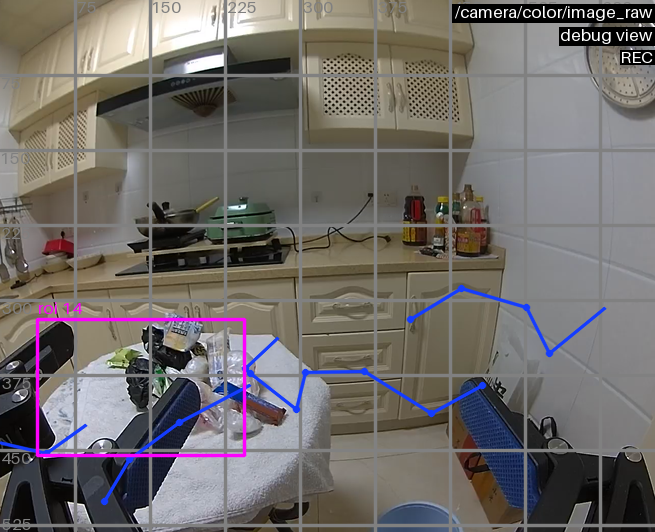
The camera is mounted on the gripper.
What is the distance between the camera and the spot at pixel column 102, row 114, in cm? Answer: About 96.8 cm
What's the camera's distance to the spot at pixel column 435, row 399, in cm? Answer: About 119.1 cm
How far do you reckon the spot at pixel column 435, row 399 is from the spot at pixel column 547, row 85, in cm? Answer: About 126.6 cm
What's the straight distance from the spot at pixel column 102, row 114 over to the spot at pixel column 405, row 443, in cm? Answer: About 193.3 cm
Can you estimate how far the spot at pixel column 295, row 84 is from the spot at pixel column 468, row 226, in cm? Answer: About 89.4 cm
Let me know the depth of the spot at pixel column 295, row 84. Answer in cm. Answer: About 112.5 cm
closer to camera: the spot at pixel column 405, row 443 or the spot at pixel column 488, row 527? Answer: The spot at pixel column 488, row 527
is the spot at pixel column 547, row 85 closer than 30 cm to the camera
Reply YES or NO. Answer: NO
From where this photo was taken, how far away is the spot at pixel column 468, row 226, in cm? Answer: About 111.3 cm
